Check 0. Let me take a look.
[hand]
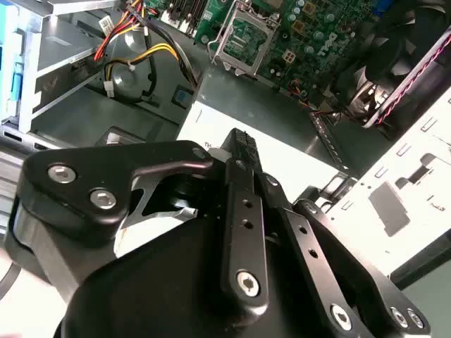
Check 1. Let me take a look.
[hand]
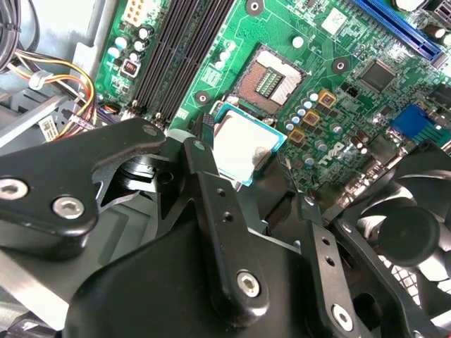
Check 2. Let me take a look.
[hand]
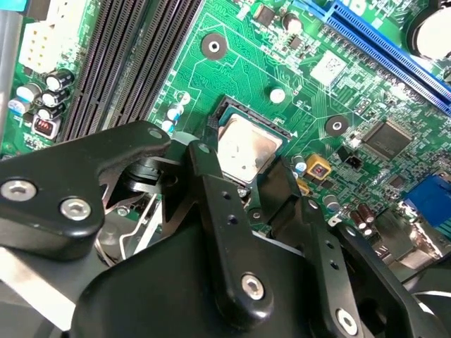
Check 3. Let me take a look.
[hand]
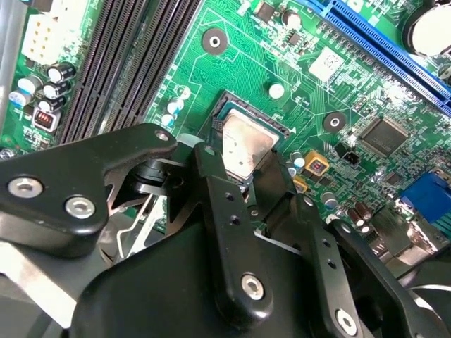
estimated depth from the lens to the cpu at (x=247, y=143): 15.0 centimeters.
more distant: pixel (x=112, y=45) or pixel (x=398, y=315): Pixel (x=112, y=45).
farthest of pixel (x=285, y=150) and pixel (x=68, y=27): Pixel (x=285, y=150).
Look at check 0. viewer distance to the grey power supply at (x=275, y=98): 30.9 centimeters.
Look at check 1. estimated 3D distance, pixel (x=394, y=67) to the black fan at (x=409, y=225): 11.5 centimeters.
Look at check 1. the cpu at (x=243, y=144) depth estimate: 14.8 centimeters.
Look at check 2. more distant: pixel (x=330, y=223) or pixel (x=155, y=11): Pixel (x=330, y=223).
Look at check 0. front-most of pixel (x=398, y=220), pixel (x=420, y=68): Pixel (x=420, y=68).
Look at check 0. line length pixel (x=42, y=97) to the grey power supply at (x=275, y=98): 22.1 centimeters.
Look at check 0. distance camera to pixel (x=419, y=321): 8.3 centimeters.
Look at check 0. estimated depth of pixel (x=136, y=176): 8.7 centimeters.
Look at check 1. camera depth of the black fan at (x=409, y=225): 16.2 centimeters.
